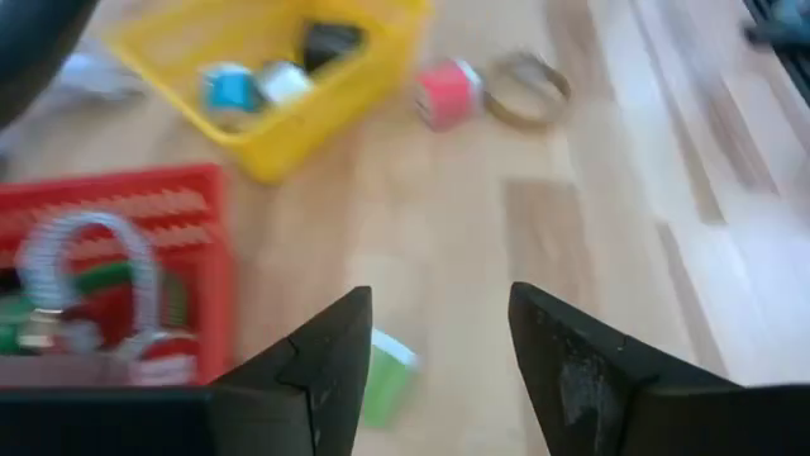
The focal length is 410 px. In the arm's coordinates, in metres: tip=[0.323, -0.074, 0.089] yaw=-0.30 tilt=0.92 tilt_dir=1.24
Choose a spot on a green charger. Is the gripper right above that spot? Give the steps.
Green charger: at (384, 371)
Going straight down, the gripper lands at: (424, 386)
Offset right in the picture ≈ -0.018 m
Offset up in the picture ≈ 0.000 m
Picture right, in the arm's axes = (cos(yaw), sin(yaw)) = (cos(-0.30), sin(-0.30)) = (0.955, -0.296)
Picture up, in the arm's axes = (-sin(yaw), cos(yaw)) = (0.296, 0.955)
Move = offset right * picture right + offset up * picture up = -0.018 * (0.955, -0.296) + 0.000 * (0.296, 0.955) = (-0.017, 0.005) m
New position = tip + move = (0.323, -0.074) + (-0.017, 0.005) = (0.306, -0.069) m
Length of the move = sqrt((-0.017)^2 + 0.005^2) = 0.018 m
Lined up (within 0.02 m)? 0.018 < 0.02, so yes
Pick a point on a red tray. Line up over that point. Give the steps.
Red tray: at (139, 208)
Going straight down, the gripper lands at: (424, 386)
Offset right in the picture ≈ -0.132 m
Offset up in the picture ≈ 0.068 m
Picture right, in the arm's axes = (cos(yaw), sin(yaw)) = (cos(-0.30), sin(-0.30)) = (0.955, -0.296)
Picture up, in the arm's axes = (-sin(yaw), cos(yaw)) = (0.296, 0.955)
Move = offset right * picture right + offset up * picture up = -0.132 * (0.955, -0.296) + 0.068 * (0.296, 0.955) = (-0.106, 0.104) m
New position = tip + move = (0.323, -0.074) + (-0.106, 0.104) = (0.217, 0.030) m
Length of the move = sqrt((-0.106)^2 + 0.104^2) = 0.148 m
Lined up to begin with (within 0.02 m)? 0.148 >= 0.02, so no
